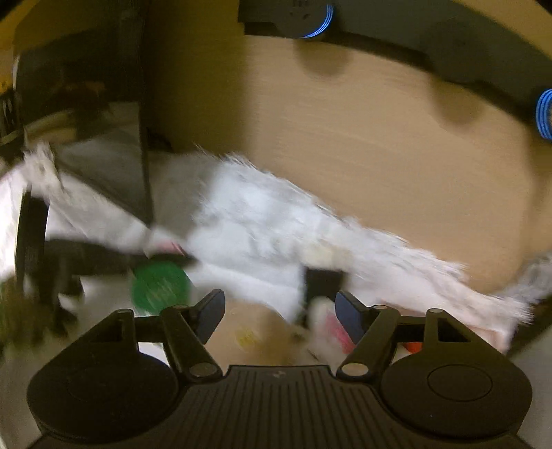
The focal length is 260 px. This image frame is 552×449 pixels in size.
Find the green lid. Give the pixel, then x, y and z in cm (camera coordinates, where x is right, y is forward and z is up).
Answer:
(160, 283), at (-12.5, 24.3, -5.0)

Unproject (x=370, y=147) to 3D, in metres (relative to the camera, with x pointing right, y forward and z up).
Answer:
(0.101, 0.265, 0.099)

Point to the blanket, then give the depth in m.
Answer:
[276, 224], 0.315 m

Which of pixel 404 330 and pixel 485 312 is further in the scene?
pixel 485 312

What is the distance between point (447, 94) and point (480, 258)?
215 mm

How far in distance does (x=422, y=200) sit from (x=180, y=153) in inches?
13.34

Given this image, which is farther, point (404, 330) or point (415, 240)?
point (415, 240)

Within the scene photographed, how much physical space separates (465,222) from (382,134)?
5.91 inches

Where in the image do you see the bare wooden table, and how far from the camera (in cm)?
[345,137], 27.1 cm

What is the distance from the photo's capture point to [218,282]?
0.34 metres

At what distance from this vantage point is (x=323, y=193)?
32.1 centimetres

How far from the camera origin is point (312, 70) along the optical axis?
0.786 feet

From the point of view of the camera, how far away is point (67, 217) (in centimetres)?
33.3

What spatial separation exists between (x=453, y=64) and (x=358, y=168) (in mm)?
165

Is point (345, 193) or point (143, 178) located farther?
point (345, 193)

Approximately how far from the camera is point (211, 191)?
1.097ft

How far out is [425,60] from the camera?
0.18m

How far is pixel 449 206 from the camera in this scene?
258 mm

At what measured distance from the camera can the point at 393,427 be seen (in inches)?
1.43

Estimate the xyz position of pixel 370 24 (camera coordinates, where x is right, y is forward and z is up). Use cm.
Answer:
(8.5, 17.3, 20.2)
